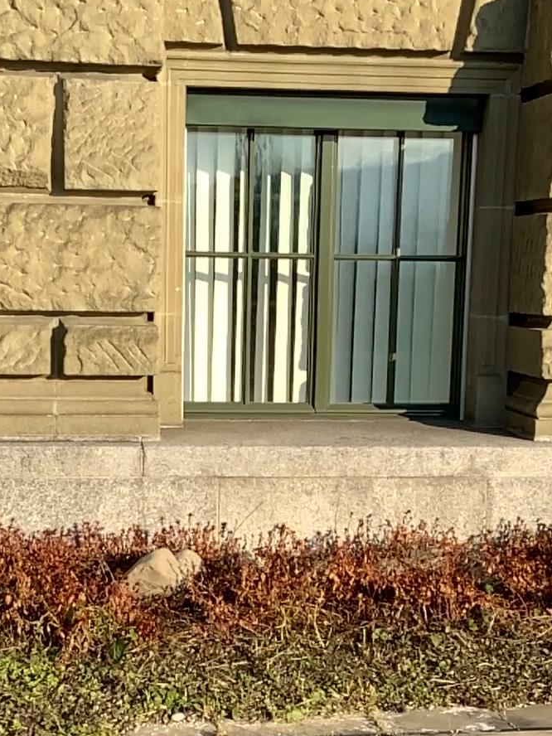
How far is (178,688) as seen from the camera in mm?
4292

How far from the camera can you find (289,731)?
3.96m

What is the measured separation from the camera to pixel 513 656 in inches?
180

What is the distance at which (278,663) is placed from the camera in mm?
4481
